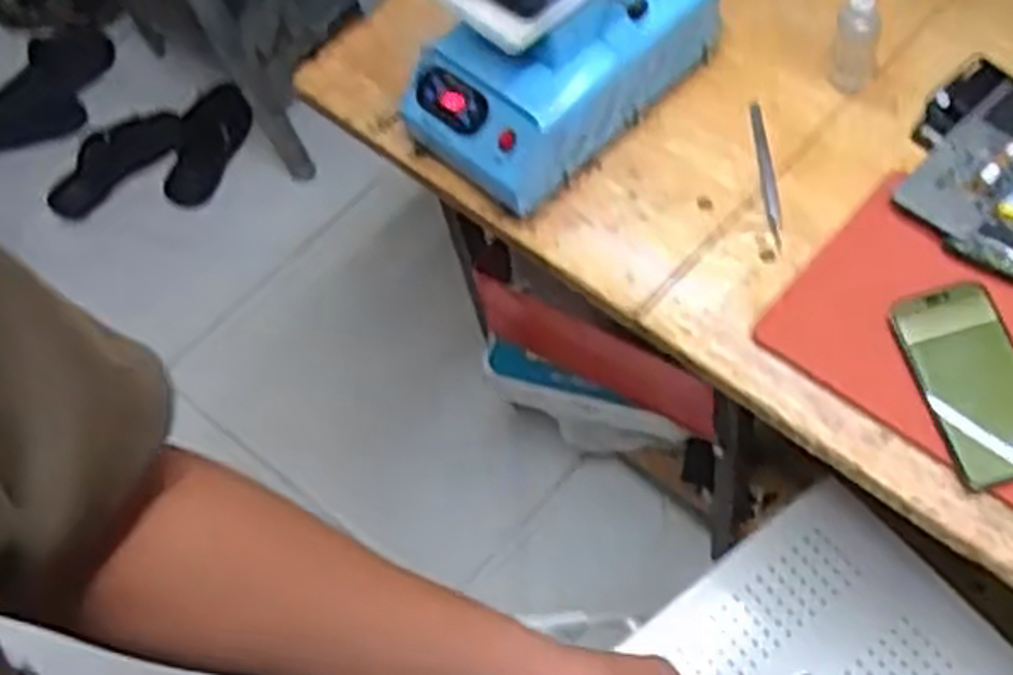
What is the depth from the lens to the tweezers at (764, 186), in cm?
93.2
